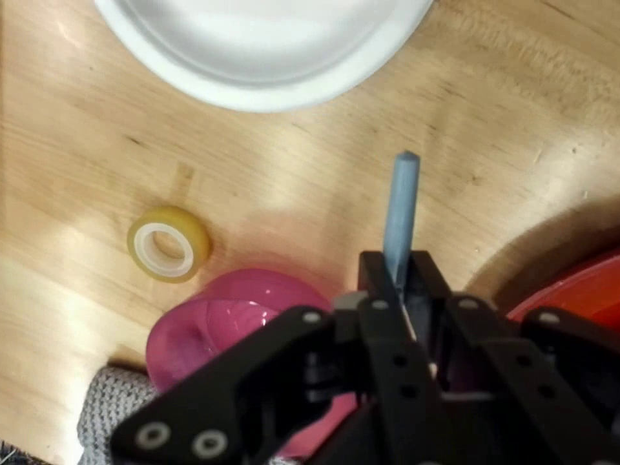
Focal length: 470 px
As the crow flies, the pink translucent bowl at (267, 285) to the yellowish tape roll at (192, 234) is 5.2 cm.
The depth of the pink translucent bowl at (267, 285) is 25.6 cm.
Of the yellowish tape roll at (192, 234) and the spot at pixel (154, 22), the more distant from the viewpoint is the yellowish tape roll at (192, 234).
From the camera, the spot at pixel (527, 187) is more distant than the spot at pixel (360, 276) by 6.0 cm.
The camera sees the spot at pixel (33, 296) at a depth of 33.6 cm.
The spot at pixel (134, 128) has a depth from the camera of 25.2 cm.
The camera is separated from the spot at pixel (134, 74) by 23.7 cm.
